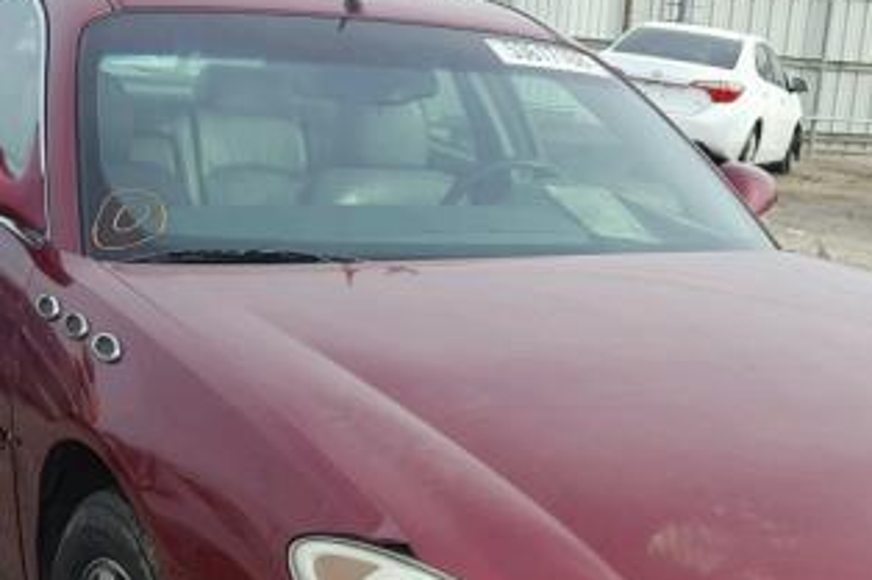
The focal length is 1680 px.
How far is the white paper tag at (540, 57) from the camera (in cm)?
404.7
